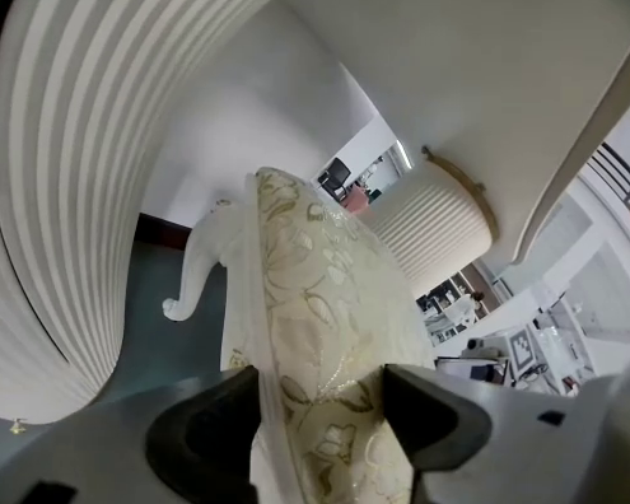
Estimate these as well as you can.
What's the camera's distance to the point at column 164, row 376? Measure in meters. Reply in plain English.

In this image, the depth of the point at column 164, row 376 is roughly 0.440 metres.

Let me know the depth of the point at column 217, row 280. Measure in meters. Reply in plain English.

The estimated depth of the point at column 217, row 280 from the camera is 0.876 metres.

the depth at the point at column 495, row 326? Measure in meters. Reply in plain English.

The range from the camera to the point at column 495, row 326 is 1.531 metres.

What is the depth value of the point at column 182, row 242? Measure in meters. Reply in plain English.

The range from the camera to the point at column 182, row 242 is 0.816 metres.

